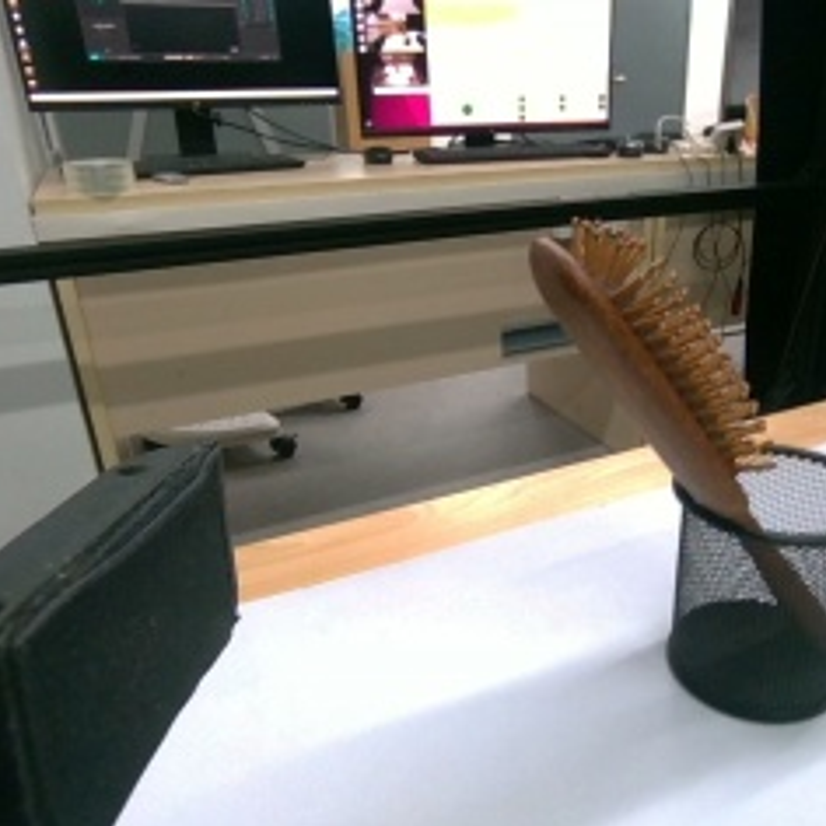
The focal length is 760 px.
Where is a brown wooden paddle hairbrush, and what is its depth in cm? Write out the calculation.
Pixel: (638, 327)
Opposite edges: (666, 460), (750, 397)
Span in pixels = sqrt((750 - 666)^2 + (460 - 397)^2) = 105 px
True span ≈ 3.9 cm
Depth = focal length * true span / span in pixels = 760 * 3.9 / 105 = 28.2 cm
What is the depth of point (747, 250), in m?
1.82
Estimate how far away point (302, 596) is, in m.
0.42
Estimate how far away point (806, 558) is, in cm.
30.0
